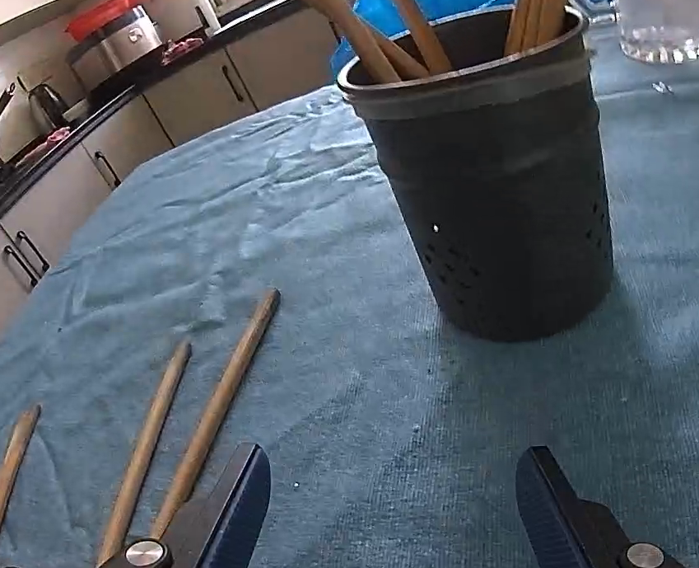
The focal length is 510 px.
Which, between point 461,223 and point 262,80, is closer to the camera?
point 461,223

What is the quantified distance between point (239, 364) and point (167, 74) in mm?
1578

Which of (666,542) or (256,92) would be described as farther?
(256,92)

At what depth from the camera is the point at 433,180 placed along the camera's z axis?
14.3 centimetres

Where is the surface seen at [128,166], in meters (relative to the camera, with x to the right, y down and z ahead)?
(-0.697, -0.375, 1.462)

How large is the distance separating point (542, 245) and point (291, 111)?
0.422m

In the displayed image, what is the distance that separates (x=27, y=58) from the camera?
1.636 m

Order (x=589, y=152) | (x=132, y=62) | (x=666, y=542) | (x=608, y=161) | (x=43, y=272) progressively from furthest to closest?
1. (x=132, y=62)
2. (x=43, y=272)
3. (x=608, y=161)
4. (x=589, y=152)
5. (x=666, y=542)

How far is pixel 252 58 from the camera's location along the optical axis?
4.698 feet

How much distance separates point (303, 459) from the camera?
174 millimetres

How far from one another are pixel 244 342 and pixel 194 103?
1.546 meters

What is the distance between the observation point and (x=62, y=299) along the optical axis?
40.5 cm

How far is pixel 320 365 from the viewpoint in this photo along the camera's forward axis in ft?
0.684

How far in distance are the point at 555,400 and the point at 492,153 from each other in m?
0.081

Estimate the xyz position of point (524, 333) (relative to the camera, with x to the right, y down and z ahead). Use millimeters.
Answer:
(62, 17, 171)

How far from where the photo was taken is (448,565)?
4.87 inches

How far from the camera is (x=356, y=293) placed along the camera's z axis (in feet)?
0.771

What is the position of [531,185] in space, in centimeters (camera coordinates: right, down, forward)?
(5.1, -2.9, 13.6)

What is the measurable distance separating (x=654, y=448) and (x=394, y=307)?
0.124 meters

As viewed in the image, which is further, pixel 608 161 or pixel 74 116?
pixel 74 116

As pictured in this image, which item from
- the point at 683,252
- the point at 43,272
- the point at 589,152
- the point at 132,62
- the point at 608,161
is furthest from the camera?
the point at 132,62

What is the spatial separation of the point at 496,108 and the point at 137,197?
494 mm

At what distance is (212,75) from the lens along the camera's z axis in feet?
4.883
